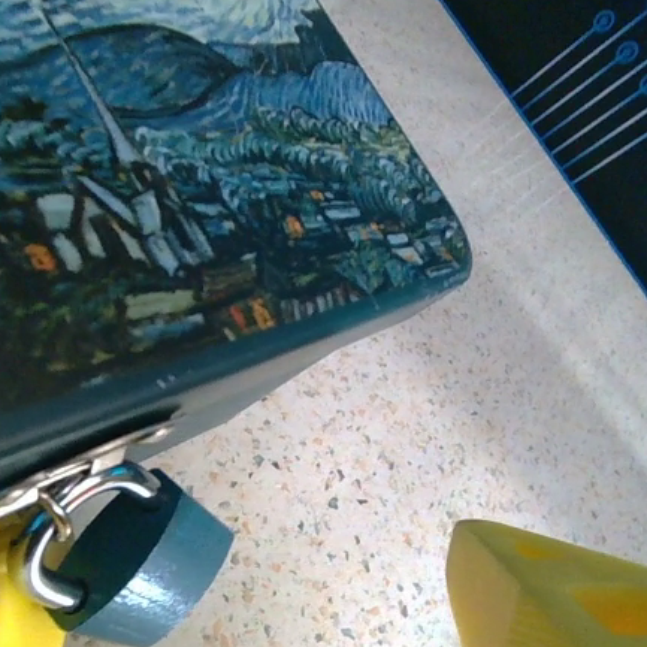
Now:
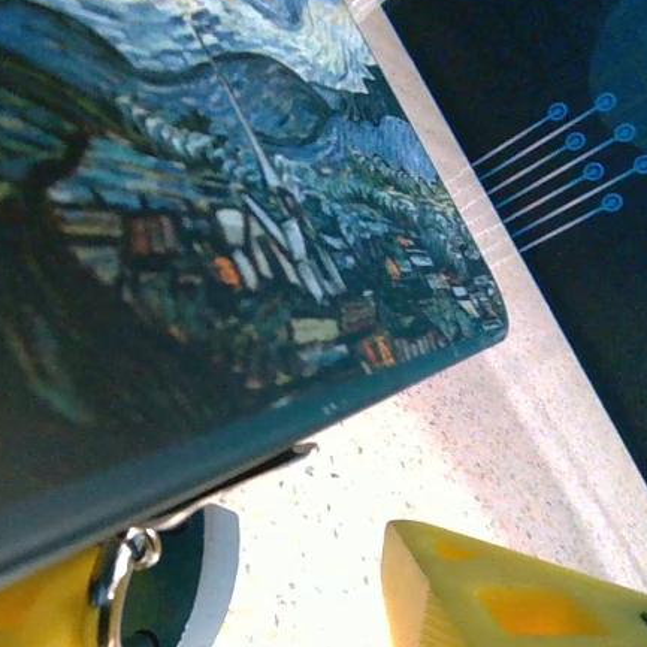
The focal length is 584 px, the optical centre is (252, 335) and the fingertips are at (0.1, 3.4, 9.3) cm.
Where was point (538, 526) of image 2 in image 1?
[605, 502]
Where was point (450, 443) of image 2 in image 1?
[497, 431]
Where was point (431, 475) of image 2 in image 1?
[475, 471]
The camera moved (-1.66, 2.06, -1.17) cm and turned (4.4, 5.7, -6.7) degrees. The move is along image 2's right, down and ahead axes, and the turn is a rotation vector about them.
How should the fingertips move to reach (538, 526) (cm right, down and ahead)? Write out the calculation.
Same point in image 1: (605, 502)
Lens distortion: small
Corrected for the turn = (605, 502) rotated by (-4.4, -5.7, 6.7) degrees = (515, 578)
Disparity in y = 578 - 526 = 52 px
Pixels from centre = 578 - 335 = 243 px
Depth = (focal length × move down - pixels from centre × move ahead) / disparity = (584 × 2.06 - 243 × (-1.17)) / 52 = (1203.04 - (-284.31)) / 52 = 1487.35 / 52 = 28.6 cm
Right of the camera ≈ 14.1 cm
Down from the camera ≈ 9.4 cm
Offset = (right, down, depth) - fingertips = (14.1, 9.4, 28.6) - (0.1, 3.4, 9.3) = (14.0, 6.0, 19.3) cm
Is that point where the fingertips would close? no
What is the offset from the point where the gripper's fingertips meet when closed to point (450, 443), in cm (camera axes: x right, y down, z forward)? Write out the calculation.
Same point in image 1: (497, 431)
Lens distortion: small
Corrected for the turn = (497, 431) rotated by (-4.4, -5.7, 6.7) degrees = (420, 498)
Disparity in y = 498 - 443 = 55 px
Pixels from centre = 498 - 335 = 163 px
Depth = (focal length × move down - pixels from centre × move ahead) / disparity = (584 × 2.06 - 163 × (-1.17)) / 55 = (1203.04 - (-190.71)) / 55 = 1393.75 / 55 = 25.3 cm
Right of the camera = (x - centre x) × depth / focal length = (450 - 252) × 25.3 / 584 = 8.6 cm
Down from the camera = (y - centre y) × depth / focal length = (443 - 335) × 25.3 / 584 = 4.7 cm
Offset = (right, down, depth) - fingertips = (8.6, 4.7, 25.3) - (0.1, 3.4, 9.3) = (8.5, 1.3, 16.0) cm
Is that point where the fingertips would close? no
